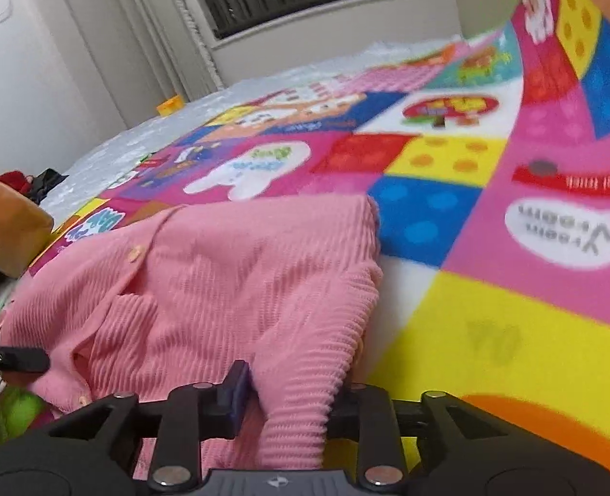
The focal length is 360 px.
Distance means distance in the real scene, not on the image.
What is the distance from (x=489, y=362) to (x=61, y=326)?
0.252m

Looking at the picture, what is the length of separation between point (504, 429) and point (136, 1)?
2.784 m

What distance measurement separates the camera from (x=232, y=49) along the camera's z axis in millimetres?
2095

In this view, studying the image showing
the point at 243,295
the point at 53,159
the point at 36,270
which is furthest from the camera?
the point at 53,159

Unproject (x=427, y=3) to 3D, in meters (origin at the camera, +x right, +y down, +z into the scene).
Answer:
(0.716, -1.408, 1.622)

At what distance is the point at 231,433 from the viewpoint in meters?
0.086

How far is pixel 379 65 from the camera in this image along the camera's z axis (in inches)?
31.23

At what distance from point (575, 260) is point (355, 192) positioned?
0.186m

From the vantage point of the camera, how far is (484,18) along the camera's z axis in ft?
2.231

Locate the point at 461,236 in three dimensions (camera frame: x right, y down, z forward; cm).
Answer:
(10.0, -0.9, 21.6)

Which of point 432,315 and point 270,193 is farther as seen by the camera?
point 270,193

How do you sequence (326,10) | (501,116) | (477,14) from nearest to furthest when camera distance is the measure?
(501,116), (477,14), (326,10)

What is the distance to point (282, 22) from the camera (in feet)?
6.298

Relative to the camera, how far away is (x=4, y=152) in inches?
50.82

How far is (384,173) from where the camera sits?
0.314 meters

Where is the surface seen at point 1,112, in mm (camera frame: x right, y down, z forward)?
(-1513, -761, 1250)

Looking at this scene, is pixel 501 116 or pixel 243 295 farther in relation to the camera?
pixel 501 116

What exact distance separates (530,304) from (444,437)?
0.130 meters

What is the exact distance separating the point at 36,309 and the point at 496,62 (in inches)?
26.50

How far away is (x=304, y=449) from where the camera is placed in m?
0.088

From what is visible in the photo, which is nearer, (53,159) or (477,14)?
(477,14)

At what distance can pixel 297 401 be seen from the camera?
98 millimetres

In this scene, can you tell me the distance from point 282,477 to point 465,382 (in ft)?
0.384
